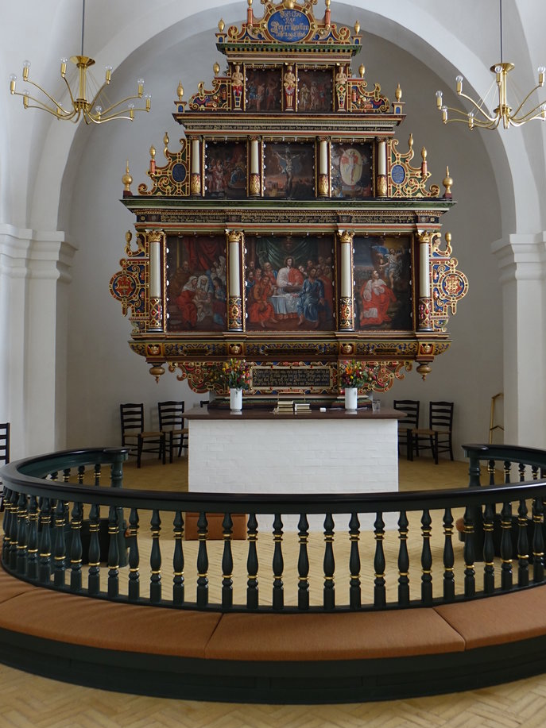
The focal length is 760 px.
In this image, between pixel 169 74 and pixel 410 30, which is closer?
pixel 410 30

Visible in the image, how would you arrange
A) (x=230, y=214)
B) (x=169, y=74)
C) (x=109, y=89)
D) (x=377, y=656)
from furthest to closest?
(x=169, y=74), (x=109, y=89), (x=230, y=214), (x=377, y=656)

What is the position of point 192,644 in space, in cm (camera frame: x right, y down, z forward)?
(-41, 145, 401)

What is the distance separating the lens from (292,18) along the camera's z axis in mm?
9562

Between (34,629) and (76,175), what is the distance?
378 inches

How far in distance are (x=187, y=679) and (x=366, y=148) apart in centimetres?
737

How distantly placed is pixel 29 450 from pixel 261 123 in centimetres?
540

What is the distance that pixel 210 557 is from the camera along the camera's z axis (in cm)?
696

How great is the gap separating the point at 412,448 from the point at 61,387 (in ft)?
19.8

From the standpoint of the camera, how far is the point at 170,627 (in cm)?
422

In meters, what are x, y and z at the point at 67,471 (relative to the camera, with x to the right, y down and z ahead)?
(-1.71, 0.90, 6.45)

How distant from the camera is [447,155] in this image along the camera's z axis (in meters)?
13.4

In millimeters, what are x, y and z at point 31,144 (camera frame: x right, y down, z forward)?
(-3272, -2987, 10255)

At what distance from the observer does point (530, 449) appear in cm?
650

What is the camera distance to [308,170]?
9719 mm

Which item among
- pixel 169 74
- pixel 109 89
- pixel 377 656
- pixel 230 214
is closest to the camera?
pixel 377 656

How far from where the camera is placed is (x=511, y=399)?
1077cm

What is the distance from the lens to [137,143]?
13563 millimetres

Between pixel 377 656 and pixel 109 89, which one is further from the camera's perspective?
pixel 109 89

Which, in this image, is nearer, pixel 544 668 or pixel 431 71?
pixel 544 668

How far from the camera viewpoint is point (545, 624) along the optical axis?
4207mm

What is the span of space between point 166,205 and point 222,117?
1.34m

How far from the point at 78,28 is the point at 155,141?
3639 millimetres
